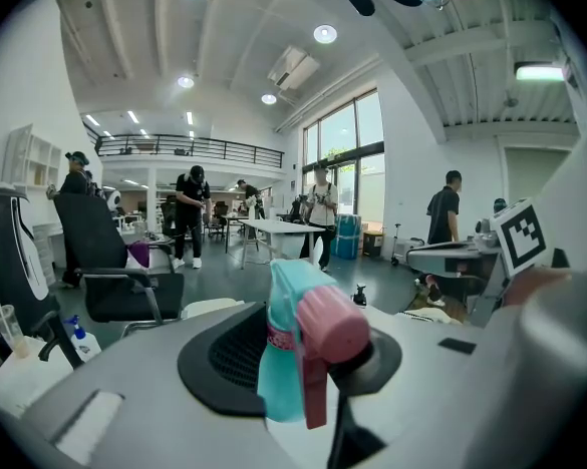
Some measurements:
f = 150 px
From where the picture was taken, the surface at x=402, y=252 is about 2.5 metres away.
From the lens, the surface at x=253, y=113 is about 4.9 metres away.
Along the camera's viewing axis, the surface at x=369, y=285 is 1.9 metres out.
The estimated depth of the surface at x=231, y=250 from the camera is 3.0 metres.
